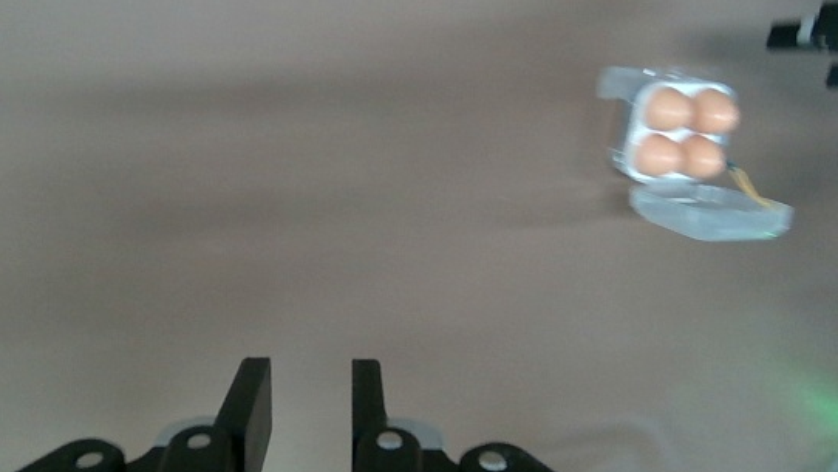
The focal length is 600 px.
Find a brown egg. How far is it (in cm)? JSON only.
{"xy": [716, 113], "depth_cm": 54.9}
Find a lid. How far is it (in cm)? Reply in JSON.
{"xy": [699, 211], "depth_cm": 49.1}
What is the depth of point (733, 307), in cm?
70.9
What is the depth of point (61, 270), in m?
0.524
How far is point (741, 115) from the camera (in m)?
0.621
